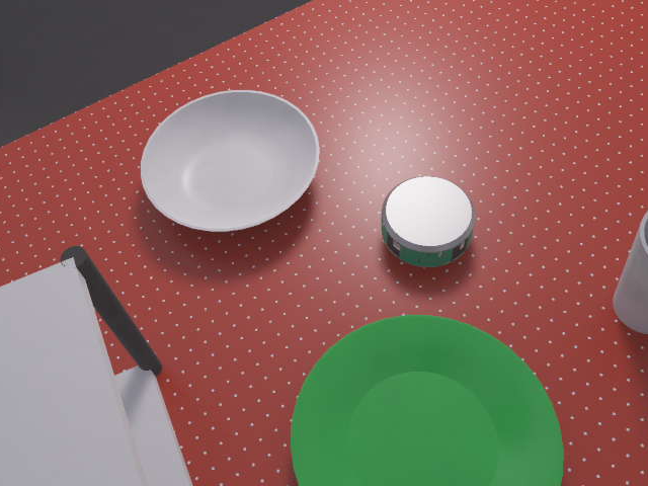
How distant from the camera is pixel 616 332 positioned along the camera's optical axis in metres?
0.595

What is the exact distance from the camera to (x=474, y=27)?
0.805 metres

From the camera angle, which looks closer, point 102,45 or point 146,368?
point 146,368

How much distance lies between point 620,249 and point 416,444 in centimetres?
26.5

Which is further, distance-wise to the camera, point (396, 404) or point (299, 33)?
point (299, 33)

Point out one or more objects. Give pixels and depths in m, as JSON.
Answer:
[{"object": "bowl", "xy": [230, 160], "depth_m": 0.717}, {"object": "can", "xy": [427, 221], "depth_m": 0.625}]

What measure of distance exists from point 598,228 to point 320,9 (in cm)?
42.2

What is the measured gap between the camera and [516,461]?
534 mm

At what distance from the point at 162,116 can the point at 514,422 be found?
19.13 inches

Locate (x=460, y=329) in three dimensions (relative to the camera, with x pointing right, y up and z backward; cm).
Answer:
(11.4, -7.3, -58.3)

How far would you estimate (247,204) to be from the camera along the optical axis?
27.00 inches

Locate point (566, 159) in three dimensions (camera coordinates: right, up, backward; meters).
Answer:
(0.242, 0.083, -0.696)

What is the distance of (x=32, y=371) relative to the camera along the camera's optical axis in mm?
399

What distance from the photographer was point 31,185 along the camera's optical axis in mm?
722

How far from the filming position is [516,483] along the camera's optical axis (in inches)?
20.62

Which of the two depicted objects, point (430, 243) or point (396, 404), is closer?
point (396, 404)

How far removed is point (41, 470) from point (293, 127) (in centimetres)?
43.9

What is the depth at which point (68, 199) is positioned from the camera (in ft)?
2.323
